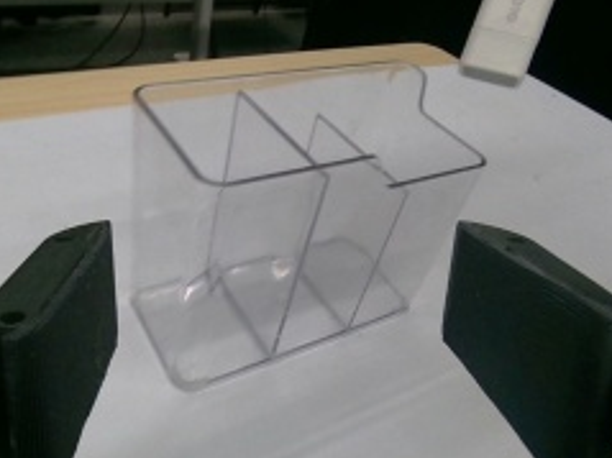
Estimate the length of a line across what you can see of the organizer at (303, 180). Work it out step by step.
True size ≈ 11.4 cm
Edges: (293, 73), (318, 341)
Size in pixels = √((318 − 293)² + (341 − 73)²) = 269 px
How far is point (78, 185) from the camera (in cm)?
30.9
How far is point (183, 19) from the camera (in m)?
2.10
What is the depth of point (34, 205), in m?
0.29
